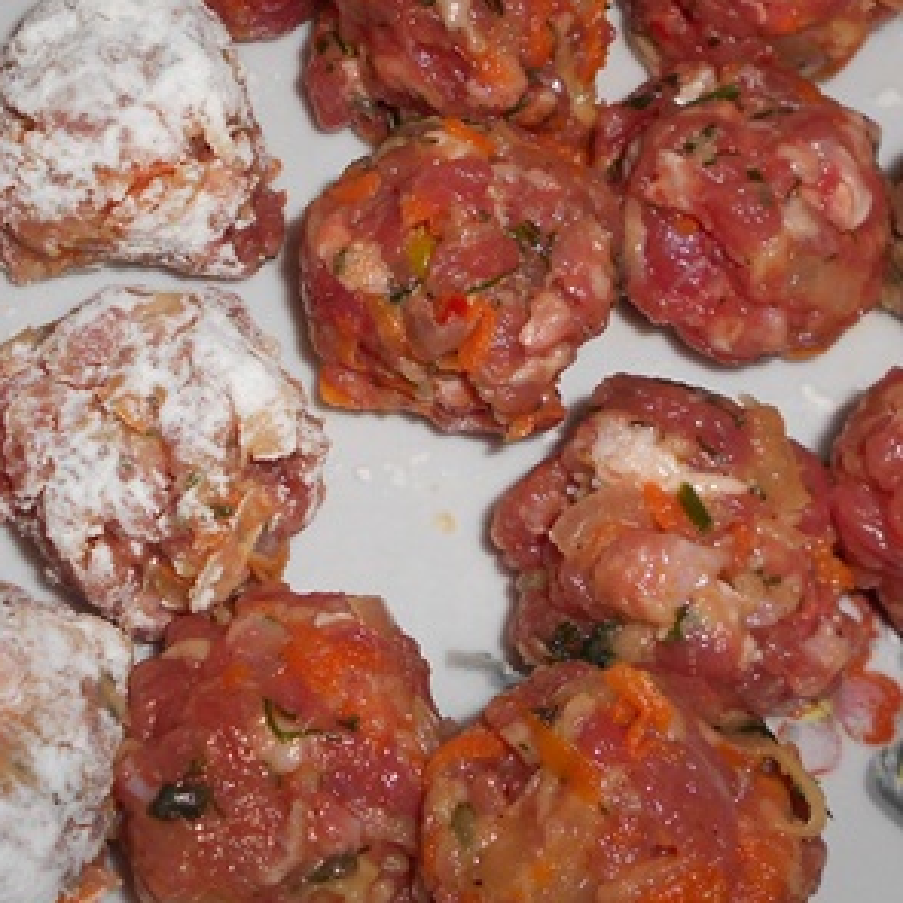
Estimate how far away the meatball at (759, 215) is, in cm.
19.7
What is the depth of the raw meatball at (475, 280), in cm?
20.1
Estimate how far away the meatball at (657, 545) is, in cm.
17.9
